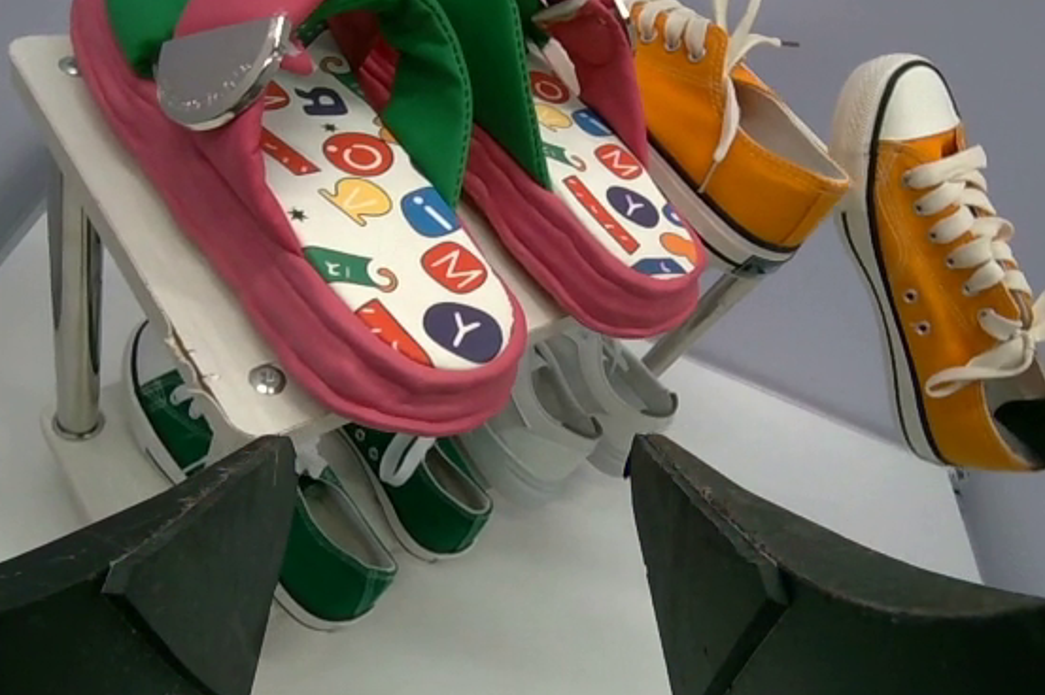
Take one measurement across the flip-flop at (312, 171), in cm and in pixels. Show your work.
Real size: about 11.3 cm
Opposite edges: (201, 250), (464, 66)
Apparent size = sqrt((464 - 201)^2 + (250 - 66)^2) = 321 px
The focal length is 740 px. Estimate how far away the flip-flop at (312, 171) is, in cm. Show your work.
Distance from the camera = focal length * real size / apparent size = 740 * 11.3 / 321 = 26.0 cm
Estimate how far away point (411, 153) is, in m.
0.273
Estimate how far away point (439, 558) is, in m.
0.515
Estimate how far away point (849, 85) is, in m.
0.419
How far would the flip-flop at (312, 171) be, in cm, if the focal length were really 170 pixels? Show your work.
Distance from the camera = focal length * real size / apparent size = 170 * 11.3 / 321 = 6.0 cm
